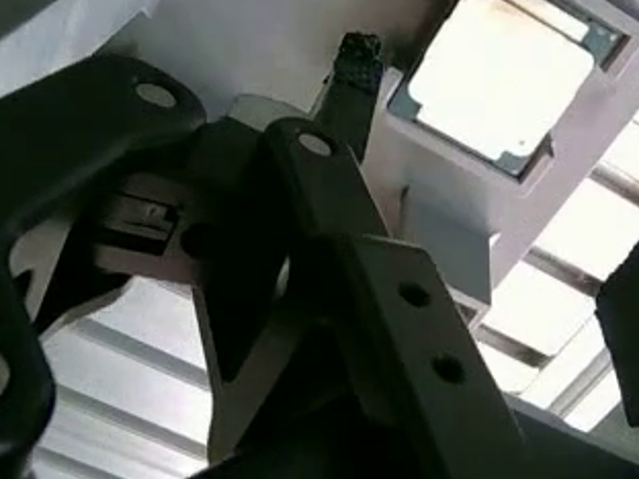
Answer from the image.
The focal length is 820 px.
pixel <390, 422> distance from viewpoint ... 7.5 centimetres
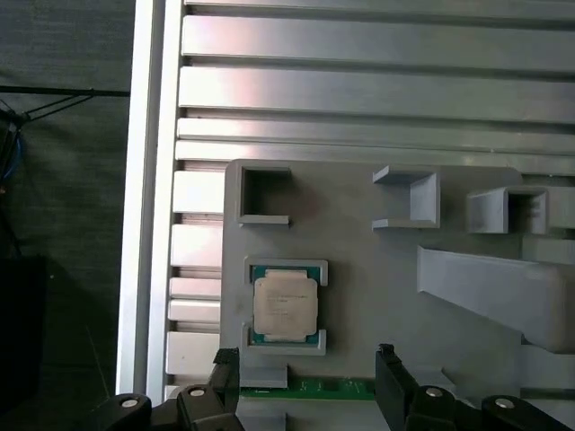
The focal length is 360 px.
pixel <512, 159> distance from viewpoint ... 26.6 centimetres
